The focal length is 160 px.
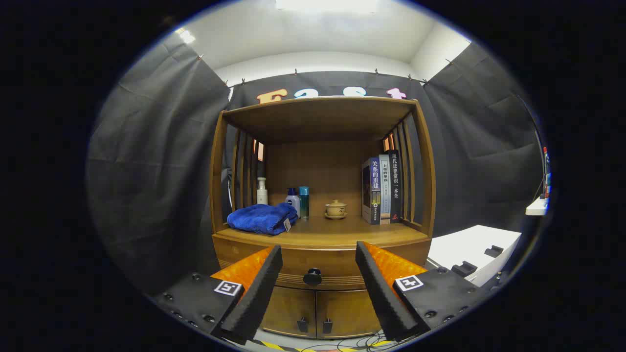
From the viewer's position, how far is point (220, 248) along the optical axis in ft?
1.10

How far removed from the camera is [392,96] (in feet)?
3.38

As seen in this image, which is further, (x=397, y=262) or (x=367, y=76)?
(x=367, y=76)

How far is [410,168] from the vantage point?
1.408 feet

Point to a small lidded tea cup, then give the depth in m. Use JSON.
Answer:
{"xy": [336, 209], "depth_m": 0.602}

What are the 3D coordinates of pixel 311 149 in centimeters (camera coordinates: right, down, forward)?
(-2.5, -17.3, 72.8)

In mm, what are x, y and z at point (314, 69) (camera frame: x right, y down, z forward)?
(-23, -1237, 1154)

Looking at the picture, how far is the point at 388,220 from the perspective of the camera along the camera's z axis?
0.49 m

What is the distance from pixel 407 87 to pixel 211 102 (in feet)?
5.74

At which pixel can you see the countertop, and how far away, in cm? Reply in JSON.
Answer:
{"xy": [337, 234], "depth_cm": 40.7}

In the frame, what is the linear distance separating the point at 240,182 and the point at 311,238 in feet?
1.07

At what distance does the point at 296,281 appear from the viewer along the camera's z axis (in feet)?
1.03

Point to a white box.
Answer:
(472,249)

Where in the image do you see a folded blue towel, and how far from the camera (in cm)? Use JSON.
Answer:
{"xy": [263, 218], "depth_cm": 39.8}

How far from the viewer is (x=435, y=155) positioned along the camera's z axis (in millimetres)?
966

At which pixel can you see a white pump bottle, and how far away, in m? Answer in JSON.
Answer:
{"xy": [262, 191], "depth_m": 0.624}

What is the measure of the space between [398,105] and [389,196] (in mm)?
325

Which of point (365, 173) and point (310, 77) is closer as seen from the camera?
point (365, 173)

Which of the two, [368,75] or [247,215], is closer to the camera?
[247,215]

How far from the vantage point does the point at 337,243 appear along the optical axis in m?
0.34

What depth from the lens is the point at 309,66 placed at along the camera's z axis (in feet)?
3.82

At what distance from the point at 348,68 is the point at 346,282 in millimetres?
1735
